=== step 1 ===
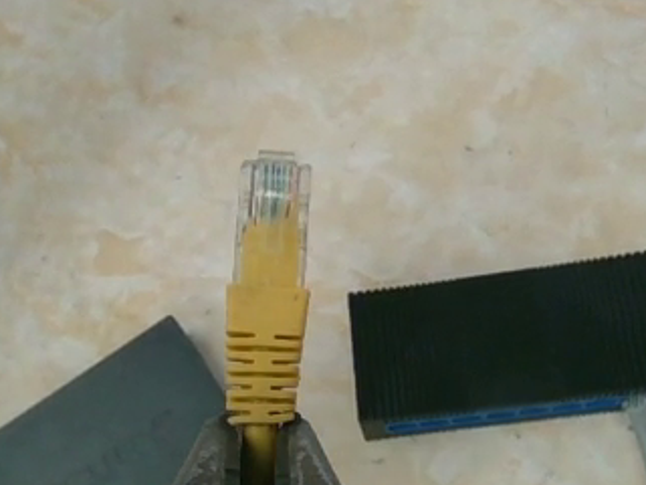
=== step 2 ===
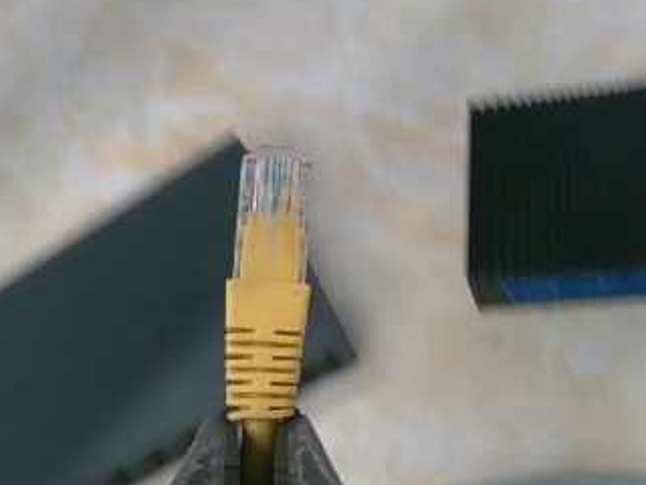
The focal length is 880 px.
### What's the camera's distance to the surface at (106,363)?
From the look of it, the surface at (106,363) is 31 centimeters from the camera.

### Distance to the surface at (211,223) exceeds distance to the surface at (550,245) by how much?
Along the optical axis, the surface at (211,223) is offset behind the surface at (550,245) by 5 centimeters.

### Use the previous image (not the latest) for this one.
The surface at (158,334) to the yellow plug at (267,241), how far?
A straight line from the surface at (158,334) to the yellow plug at (267,241) would be 30 centimeters long.

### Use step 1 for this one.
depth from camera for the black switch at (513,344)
Measured from the camera, the black switch at (513,344) is 39 centimeters away.

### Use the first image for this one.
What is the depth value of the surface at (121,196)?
The estimated depth of the surface at (121,196) from the camera is 51 centimeters.

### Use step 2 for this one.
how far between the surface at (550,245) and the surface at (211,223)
distance from the surface at (550,245) to the surface at (211,223) is roughly 12 centimeters

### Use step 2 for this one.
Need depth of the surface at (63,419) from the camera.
The surface at (63,419) appears at a camera distance of 30 centimeters.

